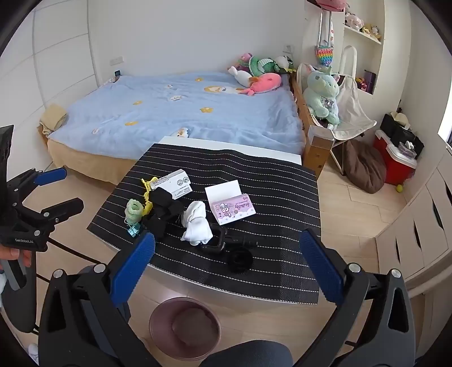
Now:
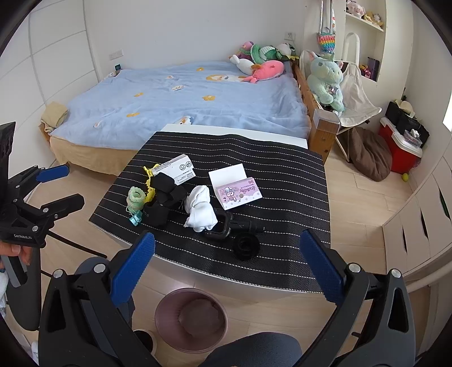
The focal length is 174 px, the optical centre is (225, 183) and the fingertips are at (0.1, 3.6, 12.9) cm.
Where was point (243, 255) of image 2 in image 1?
[237, 268]
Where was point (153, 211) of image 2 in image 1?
[151, 224]
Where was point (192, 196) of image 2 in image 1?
[189, 212]
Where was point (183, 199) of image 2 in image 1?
[180, 213]
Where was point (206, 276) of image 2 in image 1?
[200, 287]
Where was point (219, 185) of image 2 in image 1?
[215, 201]
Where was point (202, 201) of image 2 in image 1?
[199, 216]
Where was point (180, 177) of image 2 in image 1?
[177, 192]
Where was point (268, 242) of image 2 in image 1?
[261, 256]
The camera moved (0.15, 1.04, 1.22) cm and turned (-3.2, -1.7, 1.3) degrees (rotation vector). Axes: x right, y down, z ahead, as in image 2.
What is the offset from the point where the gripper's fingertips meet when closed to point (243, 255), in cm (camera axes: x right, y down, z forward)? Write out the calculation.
Same point in image 1: (237, 268)
Lens distortion: small
With the camera's turn undone = (237, 268) rotated by (3.2, 1.7, -1.3) degrees = (244, 256)
Shift in x = 244 - 243 = 1 px, too small to triangulate
Depth by eye ~ 21.0 cm
Right of the camera ~ 2.2 cm
Down from the camera ~ 9.4 cm
Offset = (right, down, depth) - fingertips = (2.2, 9.4, 21.0) - (0.1, 3.6, 12.9) = (2.1, 5.8, 8.1) cm
Would closing now pinch that exact spot? no
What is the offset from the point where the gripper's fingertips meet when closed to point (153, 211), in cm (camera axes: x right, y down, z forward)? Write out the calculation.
Same point in image 1: (151, 224)
Lens distortion: small
With the camera's turn undone = (151, 224) rotated by (3.2, 1.7, -1.3) degrees = (159, 215)
Shift in x = 159 - 153 = 6 px, too small to triangulate
Depth by eye ~ 23.9 cm
Right of the camera ~ -10.7 cm
Down from the camera ~ 4.2 cm
Offset = (right, down, depth) - fingertips = (-10.7, 4.2, 23.9) - (0.1, 3.6, 12.9) = (-10.8, 0.6, 11.0) cm
Would closing now pinch that exact spot? no
